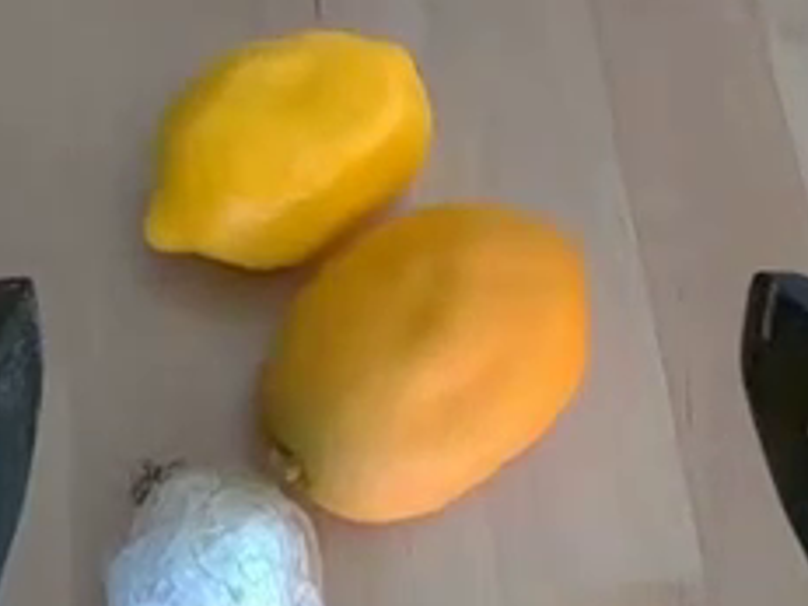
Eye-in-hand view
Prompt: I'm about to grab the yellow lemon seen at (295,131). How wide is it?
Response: The width across the yellow lemon seen at (295,131) works out to 5.6 centimetres.

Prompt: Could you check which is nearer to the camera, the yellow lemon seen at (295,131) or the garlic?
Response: Of the yellow lemon seen at (295,131) and the garlic, the one in front from the camera's view is the garlic.

